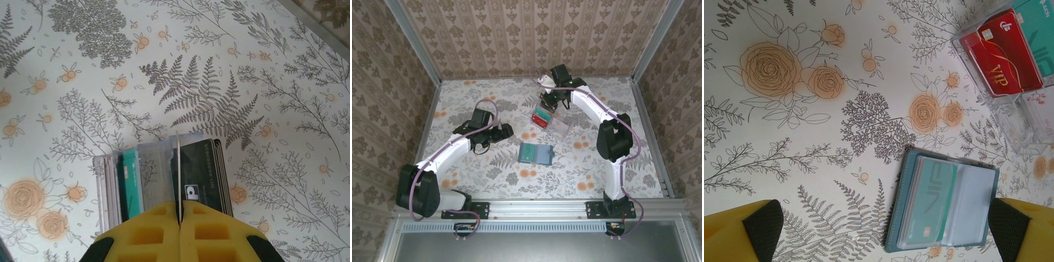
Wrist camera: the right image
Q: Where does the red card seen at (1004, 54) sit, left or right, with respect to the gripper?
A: right
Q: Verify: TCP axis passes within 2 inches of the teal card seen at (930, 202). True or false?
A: false
